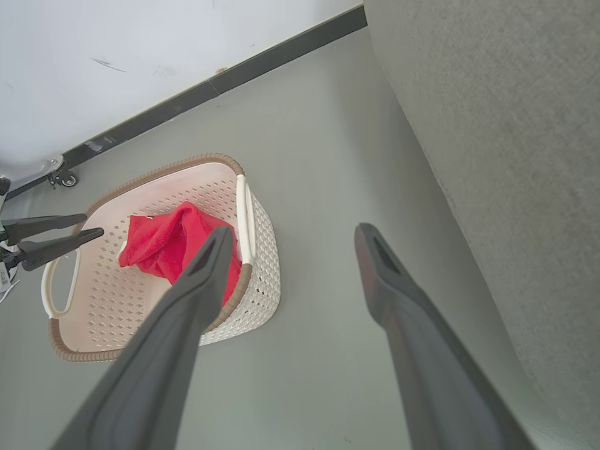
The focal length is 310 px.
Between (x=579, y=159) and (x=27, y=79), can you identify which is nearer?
(x=579, y=159)

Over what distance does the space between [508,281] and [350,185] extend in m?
0.295

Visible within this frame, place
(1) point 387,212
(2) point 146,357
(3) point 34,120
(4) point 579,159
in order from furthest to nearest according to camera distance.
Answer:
(3) point 34,120, (1) point 387,212, (4) point 579,159, (2) point 146,357

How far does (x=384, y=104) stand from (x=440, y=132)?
1.041 feet

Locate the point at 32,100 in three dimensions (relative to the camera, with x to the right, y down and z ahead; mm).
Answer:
(-572, -268, 600)

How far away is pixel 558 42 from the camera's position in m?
0.126

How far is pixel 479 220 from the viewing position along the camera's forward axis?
0.755 ft

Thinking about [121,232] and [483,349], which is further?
[121,232]

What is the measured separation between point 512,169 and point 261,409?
1.250 feet

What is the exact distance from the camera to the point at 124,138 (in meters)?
0.734

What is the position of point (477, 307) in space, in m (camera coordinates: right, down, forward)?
(0.205, 0.096, 0.368)

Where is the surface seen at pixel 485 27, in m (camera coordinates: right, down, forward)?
(0.095, -0.101, 0.160)

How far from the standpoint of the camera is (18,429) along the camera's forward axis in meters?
0.486

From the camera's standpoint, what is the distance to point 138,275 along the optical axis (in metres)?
0.492

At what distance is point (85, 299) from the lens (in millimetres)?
398

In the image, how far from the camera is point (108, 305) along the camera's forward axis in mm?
428

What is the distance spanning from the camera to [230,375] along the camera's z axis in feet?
1.374

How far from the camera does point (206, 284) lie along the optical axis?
81 mm

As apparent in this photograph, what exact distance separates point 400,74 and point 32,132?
812mm

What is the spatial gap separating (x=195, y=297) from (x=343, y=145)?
1.582 ft

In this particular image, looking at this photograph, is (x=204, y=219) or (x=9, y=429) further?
(x=9, y=429)

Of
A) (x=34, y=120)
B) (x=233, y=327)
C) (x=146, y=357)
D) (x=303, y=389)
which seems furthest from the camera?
(x=34, y=120)

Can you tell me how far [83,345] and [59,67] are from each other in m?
0.546
